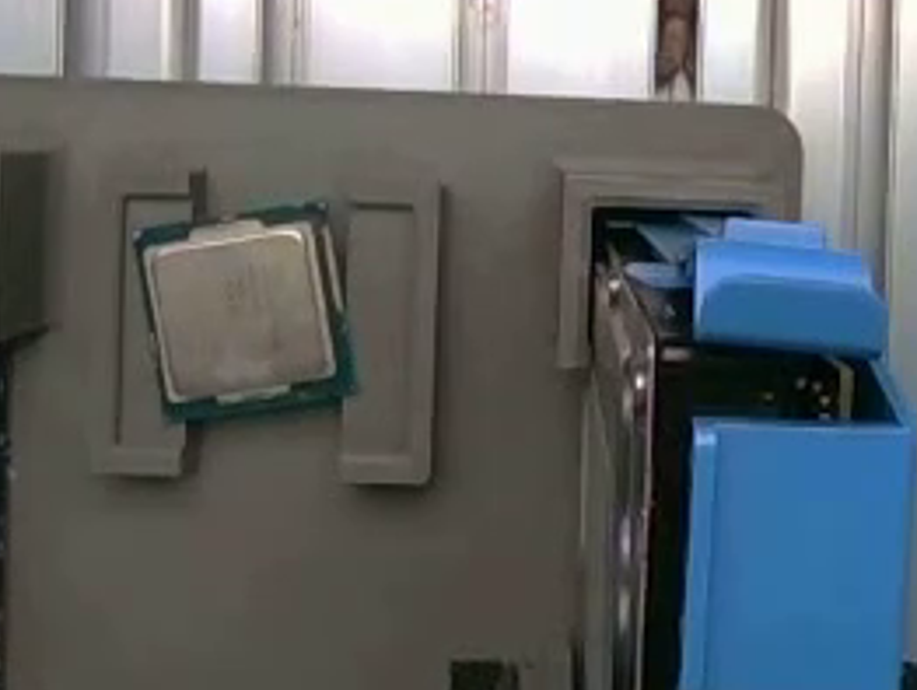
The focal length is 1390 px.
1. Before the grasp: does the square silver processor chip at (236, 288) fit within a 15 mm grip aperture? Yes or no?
no
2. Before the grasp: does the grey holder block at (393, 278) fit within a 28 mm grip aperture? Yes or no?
yes
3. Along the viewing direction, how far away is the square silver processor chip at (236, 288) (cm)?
26.1 cm
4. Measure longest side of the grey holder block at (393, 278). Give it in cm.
5.8 cm
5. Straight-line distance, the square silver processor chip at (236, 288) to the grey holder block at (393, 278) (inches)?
1.2 in
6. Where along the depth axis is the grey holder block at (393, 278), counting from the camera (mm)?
268 mm
